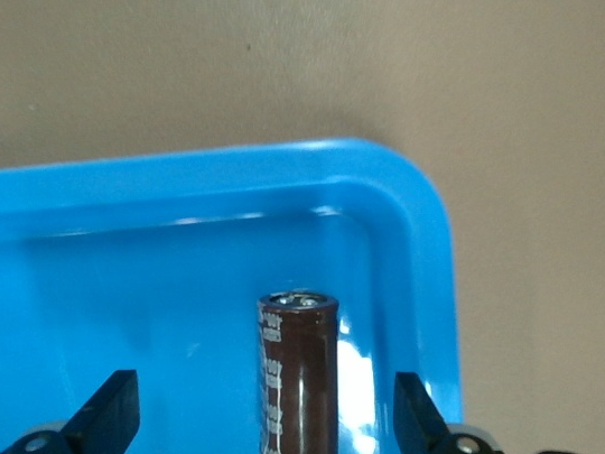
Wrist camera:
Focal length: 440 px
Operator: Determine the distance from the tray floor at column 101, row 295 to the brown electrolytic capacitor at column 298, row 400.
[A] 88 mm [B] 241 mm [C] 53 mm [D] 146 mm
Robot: A
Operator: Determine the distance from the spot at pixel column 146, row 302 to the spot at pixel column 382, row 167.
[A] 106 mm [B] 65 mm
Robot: A
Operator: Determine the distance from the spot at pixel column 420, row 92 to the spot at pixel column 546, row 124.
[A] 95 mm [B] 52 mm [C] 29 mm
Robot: B
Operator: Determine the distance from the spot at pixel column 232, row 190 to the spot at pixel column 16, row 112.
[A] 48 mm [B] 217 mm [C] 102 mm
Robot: C
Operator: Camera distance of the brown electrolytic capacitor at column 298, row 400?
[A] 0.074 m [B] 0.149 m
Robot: B
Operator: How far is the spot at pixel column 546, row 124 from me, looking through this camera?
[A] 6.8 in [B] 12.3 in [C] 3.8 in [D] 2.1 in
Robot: A
